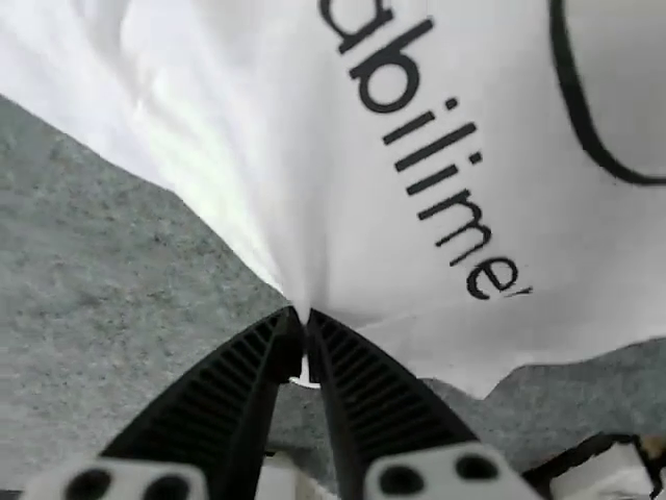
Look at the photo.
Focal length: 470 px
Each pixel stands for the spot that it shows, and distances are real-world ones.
[request] how far away is the spot at (487,135) from the spot at (336,118)
[reply] about 5cm
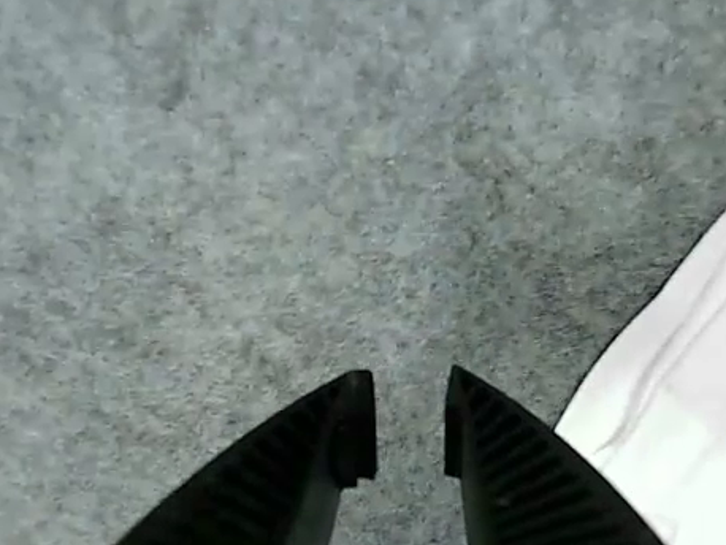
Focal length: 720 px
[request] how far away is the spot at (512,474) from the spot at (422,461)
[reply] about 7cm
